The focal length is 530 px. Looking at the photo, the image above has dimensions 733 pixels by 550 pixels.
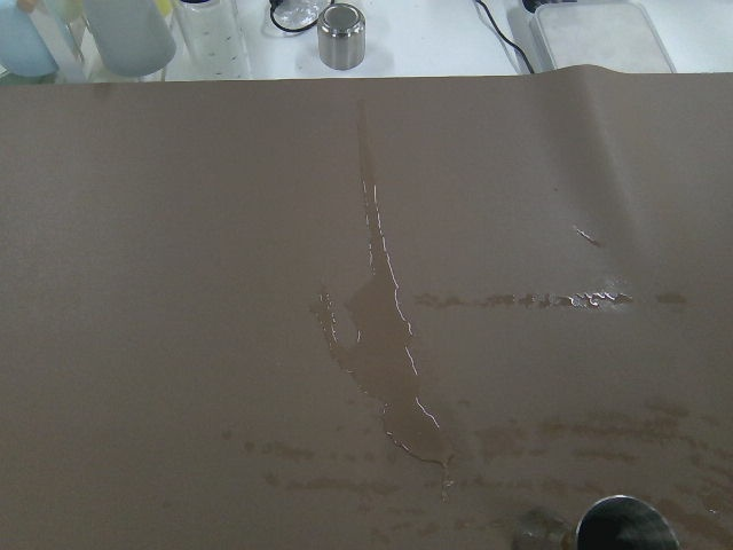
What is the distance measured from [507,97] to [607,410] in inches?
11.53

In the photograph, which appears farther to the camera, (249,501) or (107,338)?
(107,338)

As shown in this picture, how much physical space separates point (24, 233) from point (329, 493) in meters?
0.32

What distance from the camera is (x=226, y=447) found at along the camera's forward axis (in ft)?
1.19

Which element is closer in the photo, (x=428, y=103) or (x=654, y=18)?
(x=428, y=103)

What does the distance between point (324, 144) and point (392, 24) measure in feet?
1.01

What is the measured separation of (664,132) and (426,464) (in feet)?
1.22

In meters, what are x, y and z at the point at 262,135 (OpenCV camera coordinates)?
(-0.093, -0.127, 0.476)

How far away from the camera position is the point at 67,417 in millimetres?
368

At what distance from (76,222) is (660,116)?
525mm

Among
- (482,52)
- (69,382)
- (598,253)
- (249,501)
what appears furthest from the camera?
(482,52)

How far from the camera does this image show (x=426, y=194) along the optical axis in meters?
0.45

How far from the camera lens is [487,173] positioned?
1.520 feet

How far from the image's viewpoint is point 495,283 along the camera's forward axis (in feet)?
1.37

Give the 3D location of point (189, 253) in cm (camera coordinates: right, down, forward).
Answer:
(-14.1, -1.9, 42.4)

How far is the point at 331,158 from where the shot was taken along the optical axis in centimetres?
46.7

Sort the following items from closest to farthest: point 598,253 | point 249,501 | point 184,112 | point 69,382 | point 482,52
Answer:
point 249,501
point 69,382
point 598,253
point 184,112
point 482,52

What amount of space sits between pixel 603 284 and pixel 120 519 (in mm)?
384

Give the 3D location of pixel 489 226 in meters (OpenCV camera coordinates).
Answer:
(0.101, -0.043, 0.441)

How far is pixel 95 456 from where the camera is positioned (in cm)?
35.7

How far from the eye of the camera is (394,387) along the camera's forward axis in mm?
382

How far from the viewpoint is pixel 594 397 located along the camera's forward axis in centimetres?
38.2

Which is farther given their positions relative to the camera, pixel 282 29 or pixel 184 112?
pixel 282 29
